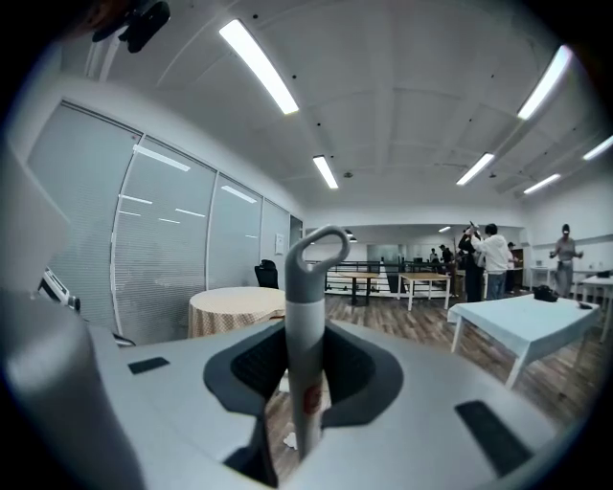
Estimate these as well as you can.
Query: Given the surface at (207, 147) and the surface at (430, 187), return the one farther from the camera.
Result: The surface at (430, 187).
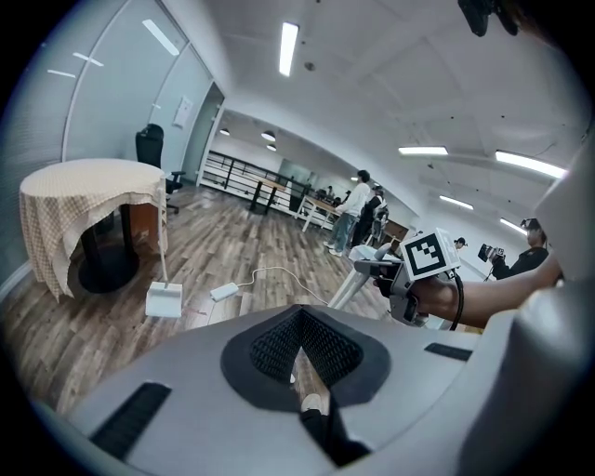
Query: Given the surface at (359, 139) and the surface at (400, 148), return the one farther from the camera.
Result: The surface at (359, 139).
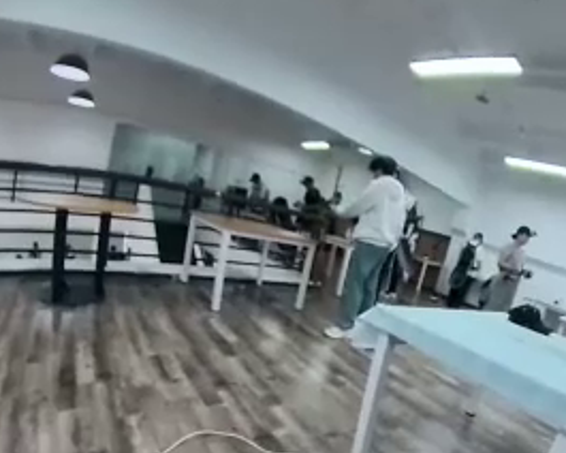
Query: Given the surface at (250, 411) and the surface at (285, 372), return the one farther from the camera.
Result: The surface at (285, 372).
